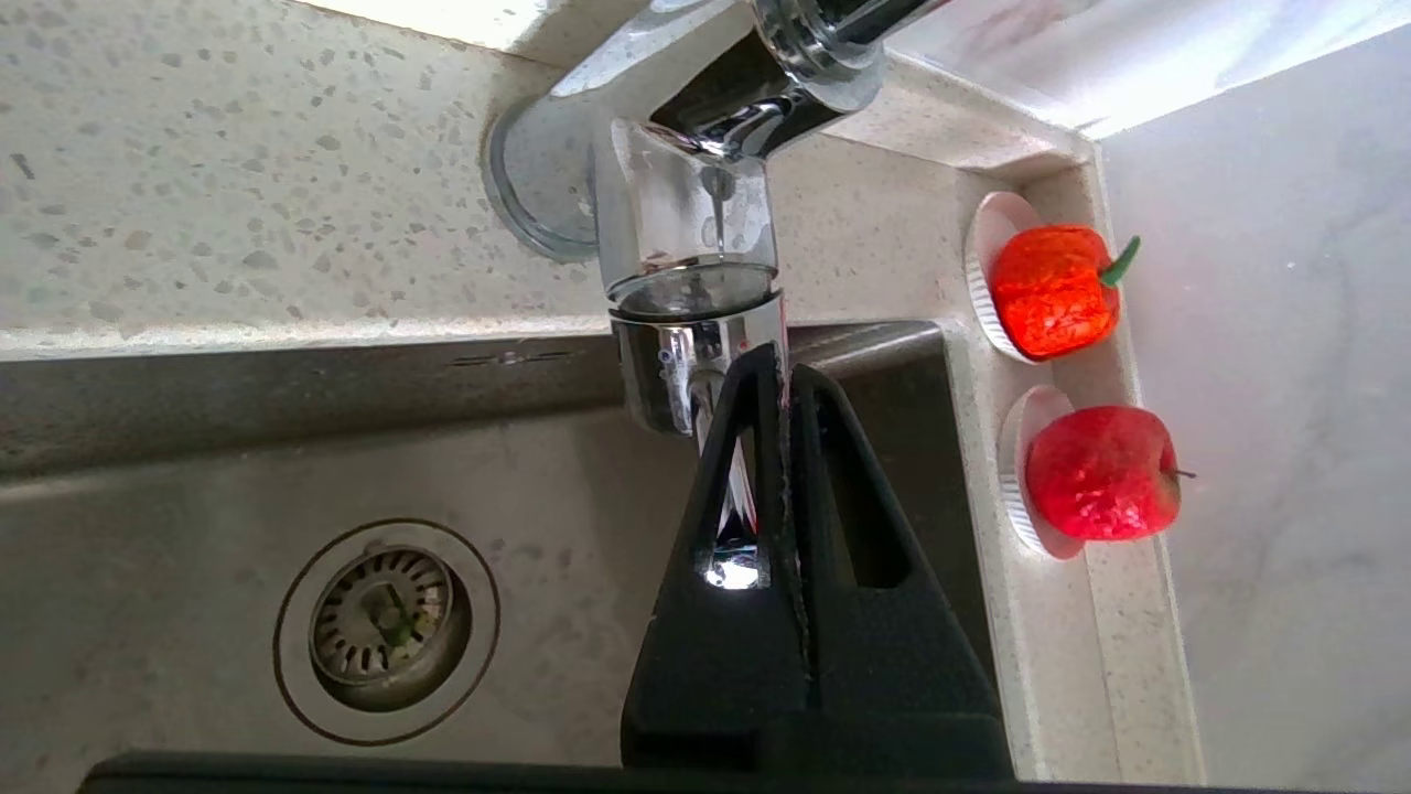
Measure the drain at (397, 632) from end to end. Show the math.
Actual size ≈ 11.7 cm
Edges: (276, 632), (497, 632)
Size in pixels = 497 - 276 = 221 px
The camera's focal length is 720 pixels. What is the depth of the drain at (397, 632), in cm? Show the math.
Distance = focal length × actual size / size in pixels = 720 × 11.7 / 221 = 38.1 cm
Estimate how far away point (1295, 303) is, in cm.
38.5
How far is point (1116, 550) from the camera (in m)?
0.443
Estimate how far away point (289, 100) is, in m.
0.169
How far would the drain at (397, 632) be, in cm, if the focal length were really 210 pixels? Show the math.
Distance = focal length × actual size / size in pixels = 210 × 11.7 / 221 = 11.1 cm
